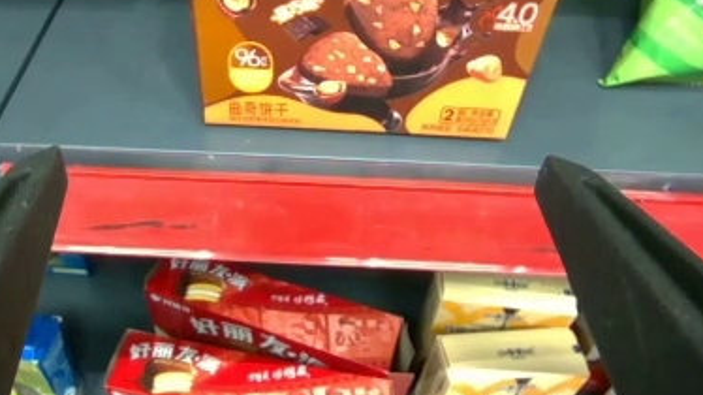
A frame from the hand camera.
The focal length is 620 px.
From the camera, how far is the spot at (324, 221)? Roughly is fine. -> 0.29 m
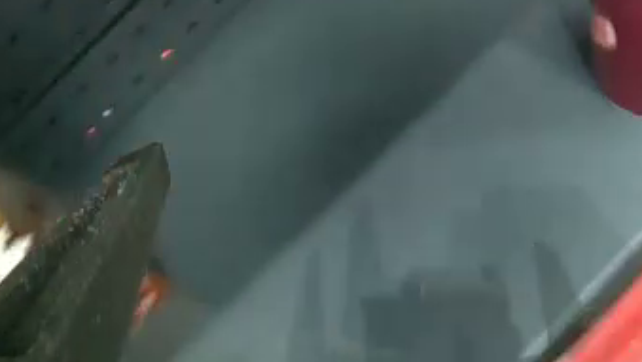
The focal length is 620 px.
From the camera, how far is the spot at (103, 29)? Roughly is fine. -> 0.36 m
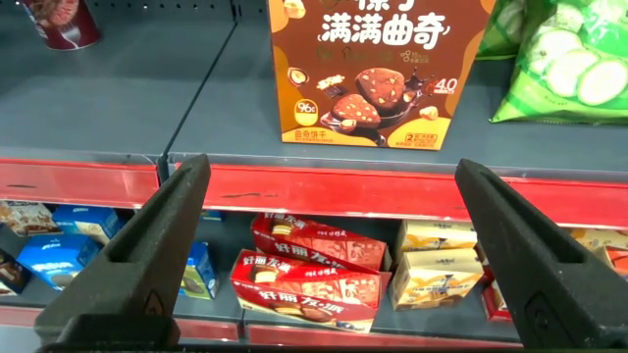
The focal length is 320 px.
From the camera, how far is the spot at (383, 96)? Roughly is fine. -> 0.25 m
